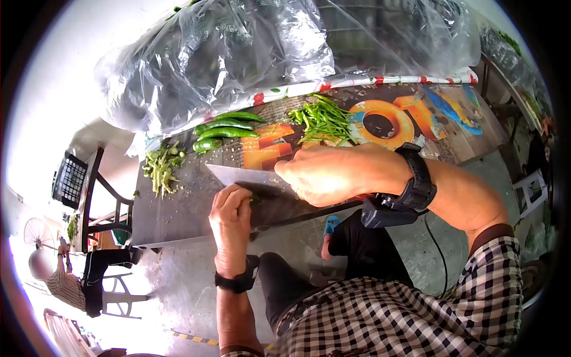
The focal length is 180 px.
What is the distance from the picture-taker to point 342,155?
16.4 centimetres

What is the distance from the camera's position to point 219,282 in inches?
10.05

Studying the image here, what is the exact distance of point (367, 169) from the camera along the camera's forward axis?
14.5 centimetres

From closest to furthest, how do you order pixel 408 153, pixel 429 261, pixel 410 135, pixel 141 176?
pixel 408 153, pixel 410 135, pixel 141 176, pixel 429 261

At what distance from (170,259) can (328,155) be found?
4.720ft

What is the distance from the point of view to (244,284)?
0.895 ft

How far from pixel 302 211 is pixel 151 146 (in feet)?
1.606

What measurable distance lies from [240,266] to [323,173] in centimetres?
20.2

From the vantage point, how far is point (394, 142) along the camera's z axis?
0.997 feet

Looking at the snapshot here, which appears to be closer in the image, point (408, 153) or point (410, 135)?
point (408, 153)

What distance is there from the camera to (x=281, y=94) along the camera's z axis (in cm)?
37.9

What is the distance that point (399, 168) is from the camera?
5.41 inches

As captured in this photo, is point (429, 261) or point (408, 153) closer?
point (408, 153)

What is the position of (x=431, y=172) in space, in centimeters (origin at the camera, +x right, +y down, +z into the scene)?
(13.7, -1.1, 13.0)

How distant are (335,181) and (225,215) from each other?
17.2 cm

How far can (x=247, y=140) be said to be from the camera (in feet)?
1.241

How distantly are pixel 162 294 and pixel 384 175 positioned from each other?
1.641 metres

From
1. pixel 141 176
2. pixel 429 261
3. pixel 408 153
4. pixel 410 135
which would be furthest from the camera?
pixel 429 261

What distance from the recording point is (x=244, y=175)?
0.269 meters

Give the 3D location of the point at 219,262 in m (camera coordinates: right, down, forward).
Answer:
(-0.107, 0.129, 0.266)

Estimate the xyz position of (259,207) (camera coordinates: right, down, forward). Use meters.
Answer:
(-0.044, 0.041, 0.316)

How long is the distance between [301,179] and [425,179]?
0.406ft

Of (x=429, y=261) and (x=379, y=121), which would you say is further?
(x=429, y=261)
